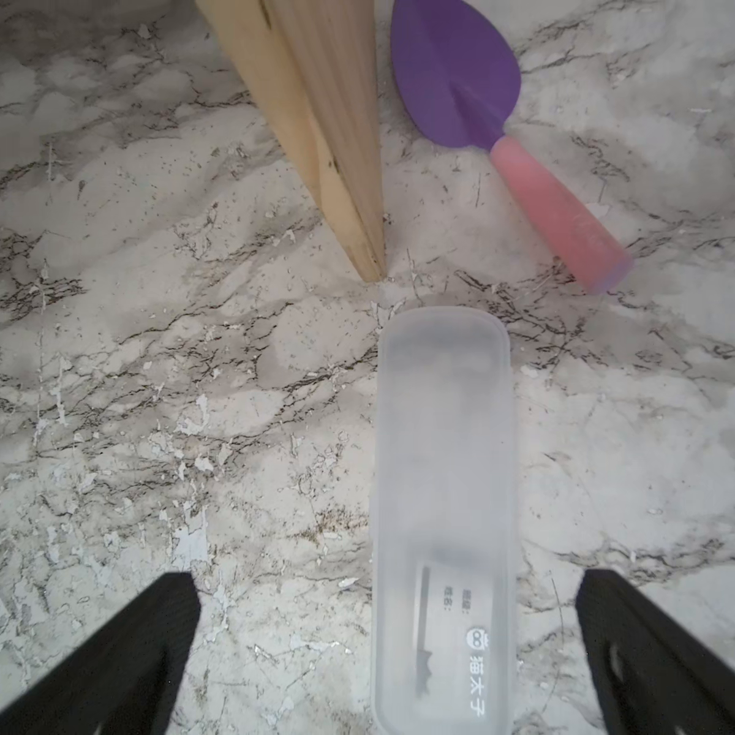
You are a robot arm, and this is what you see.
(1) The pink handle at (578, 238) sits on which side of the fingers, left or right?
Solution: Confirmed: right.
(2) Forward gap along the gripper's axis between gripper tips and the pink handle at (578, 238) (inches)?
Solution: Estimated 6.0 in.
